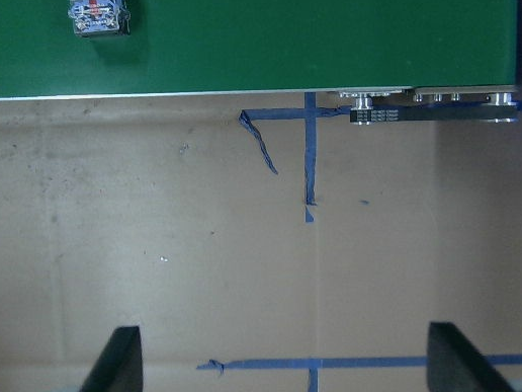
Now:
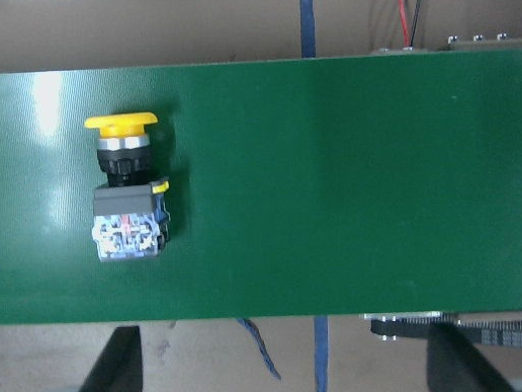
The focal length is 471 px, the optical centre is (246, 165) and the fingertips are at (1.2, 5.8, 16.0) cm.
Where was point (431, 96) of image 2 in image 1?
out of view
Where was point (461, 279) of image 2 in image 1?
[403, 57]
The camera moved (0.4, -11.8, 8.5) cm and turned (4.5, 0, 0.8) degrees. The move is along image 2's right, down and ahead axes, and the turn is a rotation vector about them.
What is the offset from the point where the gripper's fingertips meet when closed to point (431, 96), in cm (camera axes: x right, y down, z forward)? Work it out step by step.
Match in image 1: out of view, so can't triangulate
Depth by eye ≈ 27.3 cm
Right of the camera = (x - centre x) · depth / focal length = (431 - 246) · 27.3 / 471 = 10.7 cm
Down from the camera = (y - centre y) · depth / focal length = (96 - 165) · 27.3 / 471 = -4.0 cm
From the fingertips = (right, down, depth) - fingertips = (10.7, -4.0, 27.3) - (1.2, 5.8, 16.0) = (9.5, -9.8, 11.3) cm
Between the fingers? no
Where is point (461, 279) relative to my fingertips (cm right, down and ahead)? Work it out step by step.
Match in image 1: (403, 57)
Lens distortion: small
Corrected for the turn = (403, 57) rotated by (-4.5, 0, -0.8) degrees = (399, 93)
Disparity in y = 93 - 279 = -186 px
Pixels from centre = 93 - 165 = -72 px
Depth = (focal length · move down - pixels from centre · move ahead) / disparity = (471 · (-11.8) - (-72) · 8.5) / (-186) = (-5557.8 - (-612)) / (-186) = -4945.8 / (-186) = 26.6 cm
Right of the camera = (x - centre x) · depth / focal length = (461 - 246) · 26.6 / 471 = 12.1 cm
Down from the camera = (y - centre y) · depth / focal length = (279 - 165) · 26.6 / 471 = 6.4 cm
From the fingertips = (right, down, depth) - fingertips = (12.1, 6.4, 26.6) - (1.2, 5.8, 16.0) = (10.9, 0.6, 10.6) cm
Between the fingers? no
